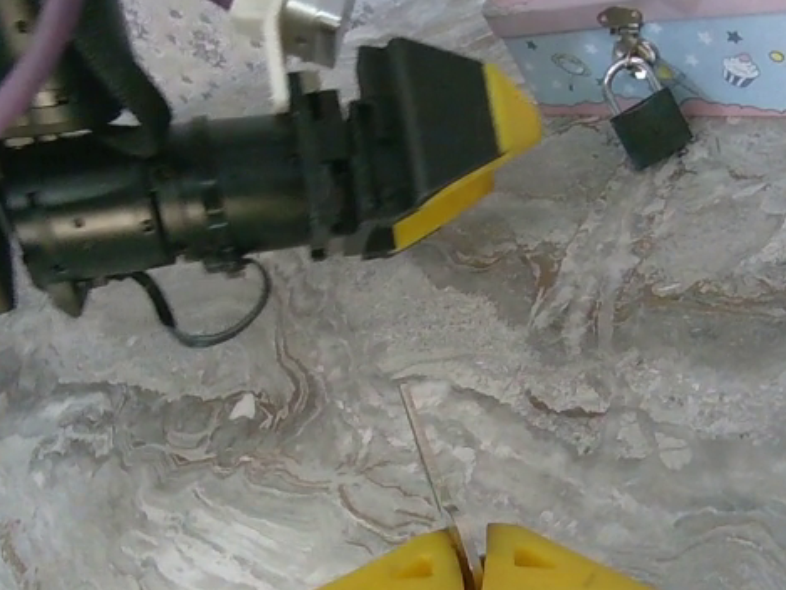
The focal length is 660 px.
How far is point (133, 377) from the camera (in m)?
0.48
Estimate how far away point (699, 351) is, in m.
0.26
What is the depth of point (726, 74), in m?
0.30
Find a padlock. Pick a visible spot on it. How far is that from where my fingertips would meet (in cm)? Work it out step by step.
Where the fingertips would meet: at (470, 567), depth ≈ 9.3 cm
Padlock: at (652, 129), depth ≈ 32.0 cm
Forward = object depth - fingertip depth = 32.0 - 9.3 = 22.7 cm
Right of the fingertips ≈ 9.2 cm
Down from the fingertips ≈ -12.8 cm
Straight-line distance = √(forward² + right² + down²) = √(22.7² + 9.2² + (-12.8)²) = 27.6 cm
